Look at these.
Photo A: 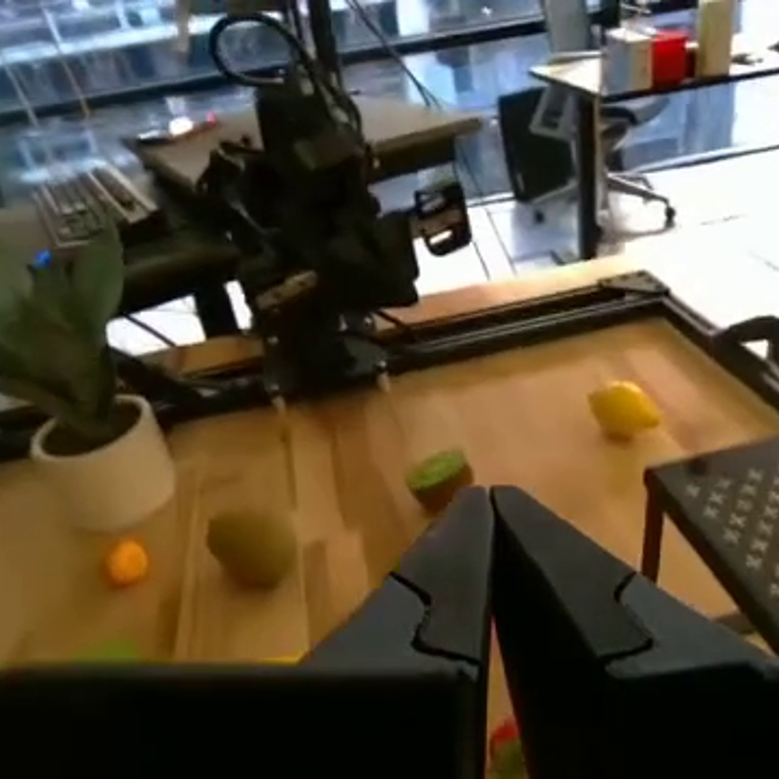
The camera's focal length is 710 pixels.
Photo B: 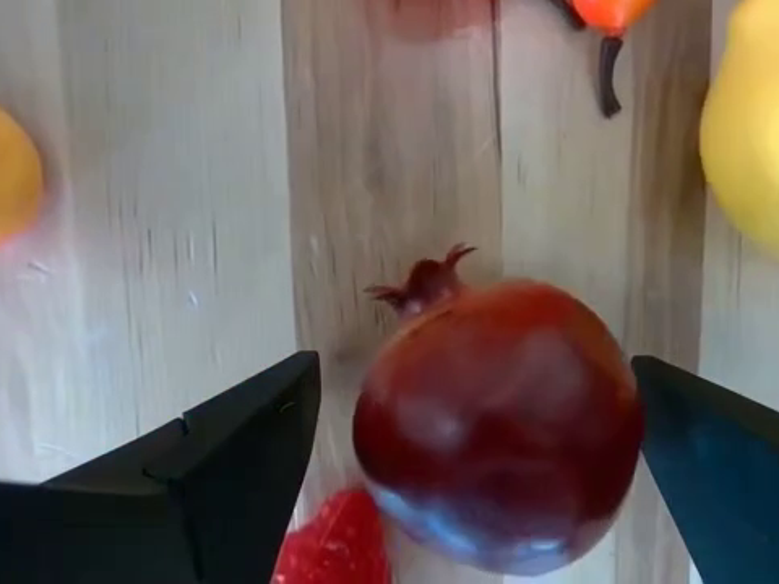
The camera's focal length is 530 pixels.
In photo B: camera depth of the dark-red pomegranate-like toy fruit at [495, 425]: 7.3cm
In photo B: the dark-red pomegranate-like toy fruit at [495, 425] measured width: 4.5cm
